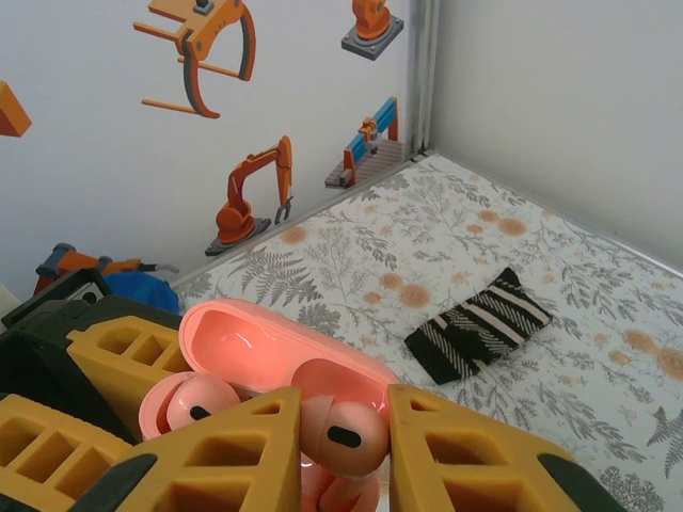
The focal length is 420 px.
Question: how far away is the earbud @ x=339, y=432 from the camera in this shot
(Unit: millimetres) Just the number.
Answer: 83

Question: how far away is point x=629, y=390 from the camera in this shot
(Unit: millimetres) Just the number.
Answer: 435

Question: how far away is point x=392, y=196 from the camera in this shot
(Unit: millimetres) Just the number.
Answer: 709

Question: how far away is point x=630, y=438 from the camera in this shot
(Unit: millimetres) Just the number.
Answer: 401

Question: how far away is point x=398, y=432 from the camera in this shot
(Unit: millimetres) Just the number.
Answer: 71

Question: how far away is point x=598, y=217 from the camera in this shot
(Unit: millimetres) Just the number.
Answer: 652

Question: Distance of point x=551, y=249 from the lens? (Unit: millimetres) Just the number.
Answer: 590

Question: Find the depth of point x=598, y=46. (Unit: millimetres) Just the number.
Answer: 544

